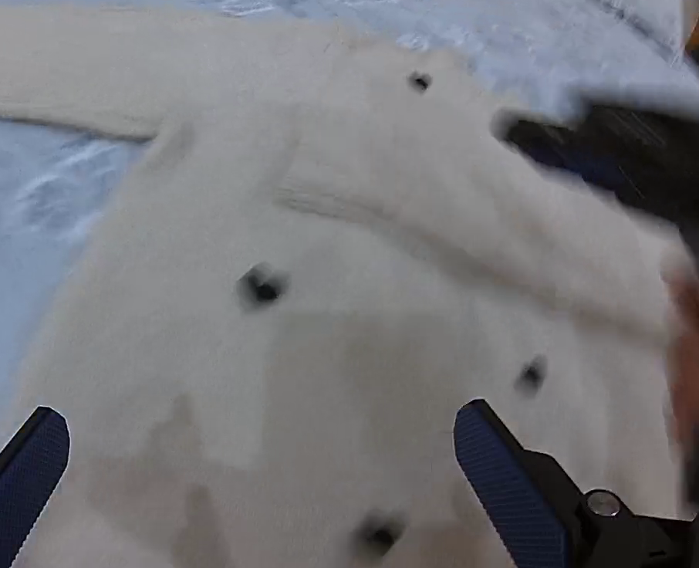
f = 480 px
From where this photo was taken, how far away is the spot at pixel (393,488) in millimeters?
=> About 189 millimetres.
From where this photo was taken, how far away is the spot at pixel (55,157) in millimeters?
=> About 229 millimetres.
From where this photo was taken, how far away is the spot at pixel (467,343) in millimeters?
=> About 243 millimetres.
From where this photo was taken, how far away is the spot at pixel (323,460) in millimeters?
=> About 186 millimetres.
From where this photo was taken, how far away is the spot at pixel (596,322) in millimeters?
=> About 287 millimetres.
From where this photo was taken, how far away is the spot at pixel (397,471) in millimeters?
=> About 194 millimetres.
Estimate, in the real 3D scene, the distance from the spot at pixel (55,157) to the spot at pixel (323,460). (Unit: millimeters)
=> Estimated: 220 millimetres.
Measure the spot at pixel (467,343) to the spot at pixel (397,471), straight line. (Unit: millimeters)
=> Estimated: 79 millimetres.
